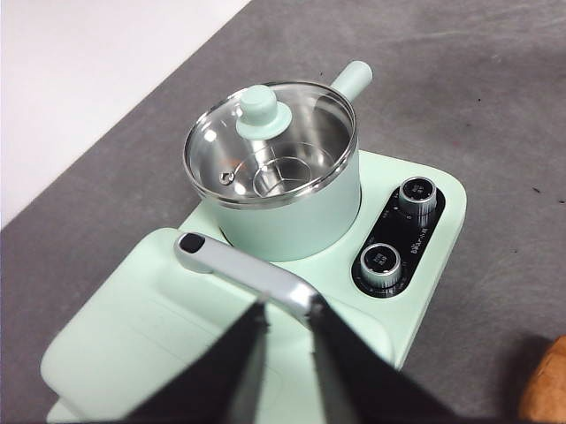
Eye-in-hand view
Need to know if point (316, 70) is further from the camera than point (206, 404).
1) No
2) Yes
2

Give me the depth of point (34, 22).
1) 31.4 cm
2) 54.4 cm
2

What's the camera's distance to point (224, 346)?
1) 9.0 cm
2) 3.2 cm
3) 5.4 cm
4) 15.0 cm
1

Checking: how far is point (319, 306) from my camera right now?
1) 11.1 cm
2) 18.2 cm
1

